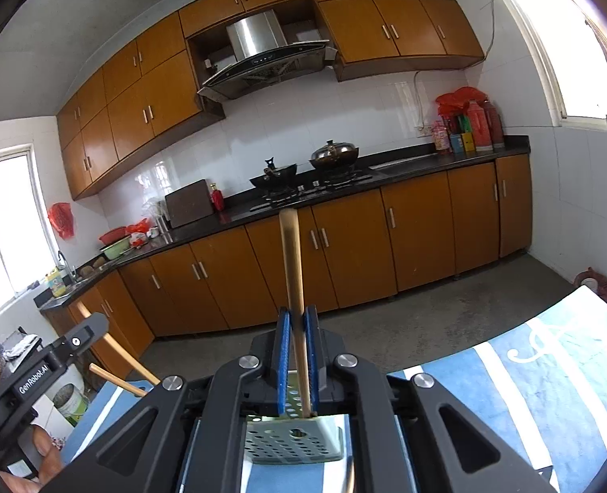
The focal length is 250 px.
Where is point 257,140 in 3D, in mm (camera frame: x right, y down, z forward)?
(-339, -792, 1705)

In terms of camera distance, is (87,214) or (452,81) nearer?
(452,81)

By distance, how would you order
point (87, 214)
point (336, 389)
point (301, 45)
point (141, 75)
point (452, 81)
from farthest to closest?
1. point (87, 214)
2. point (452, 81)
3. point (141, 75)
4. point (301, 45)
5. point (336, 389)

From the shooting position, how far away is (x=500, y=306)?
104.4cm

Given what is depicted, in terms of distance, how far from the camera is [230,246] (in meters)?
1.38

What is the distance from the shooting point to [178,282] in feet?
4.90

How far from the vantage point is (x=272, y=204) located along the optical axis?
1395 mm

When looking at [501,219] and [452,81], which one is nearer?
[501,219]

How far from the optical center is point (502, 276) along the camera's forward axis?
123.7 cm

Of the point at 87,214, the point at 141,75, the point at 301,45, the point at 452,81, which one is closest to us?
the point at 301,45

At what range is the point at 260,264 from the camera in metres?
1.41

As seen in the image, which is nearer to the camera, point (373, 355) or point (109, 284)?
point (373, 355)

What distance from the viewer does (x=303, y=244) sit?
1.36 meters

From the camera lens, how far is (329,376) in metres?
0.07

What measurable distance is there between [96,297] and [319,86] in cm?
218.9

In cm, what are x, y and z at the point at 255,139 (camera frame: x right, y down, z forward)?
(-35.2, -79.9, 170.4)

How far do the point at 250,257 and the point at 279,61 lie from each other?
46.94 inches

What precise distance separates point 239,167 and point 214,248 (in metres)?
0.73

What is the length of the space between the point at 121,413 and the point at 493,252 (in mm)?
1949

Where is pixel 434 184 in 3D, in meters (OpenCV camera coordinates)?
(0.715, -0.339, 1.192)

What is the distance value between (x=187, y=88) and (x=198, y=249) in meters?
1.07

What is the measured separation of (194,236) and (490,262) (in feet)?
6.59

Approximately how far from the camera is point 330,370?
7.2cm
